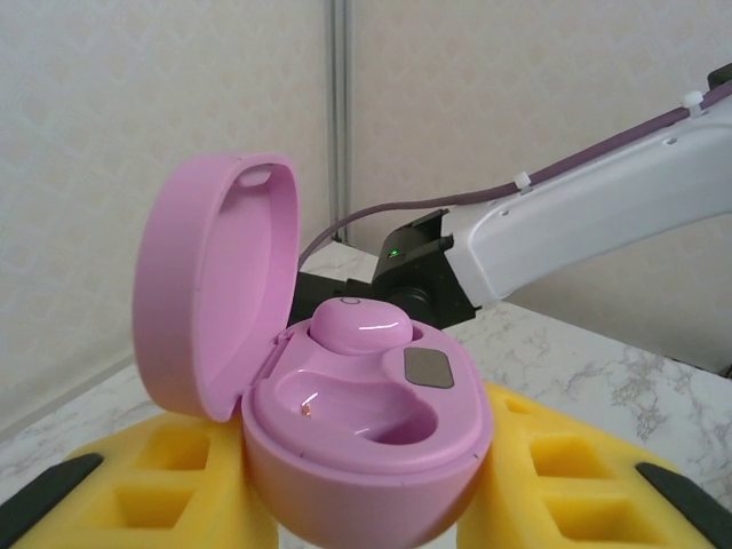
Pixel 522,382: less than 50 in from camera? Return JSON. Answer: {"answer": true}
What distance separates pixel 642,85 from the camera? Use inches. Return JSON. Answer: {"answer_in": 23.0}
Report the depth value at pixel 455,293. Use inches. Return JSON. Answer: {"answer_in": 11.4}
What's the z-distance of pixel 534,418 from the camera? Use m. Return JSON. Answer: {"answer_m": 0.071}
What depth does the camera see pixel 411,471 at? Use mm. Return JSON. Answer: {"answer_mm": 54}
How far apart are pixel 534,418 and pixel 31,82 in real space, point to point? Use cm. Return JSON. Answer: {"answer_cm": 56.3}
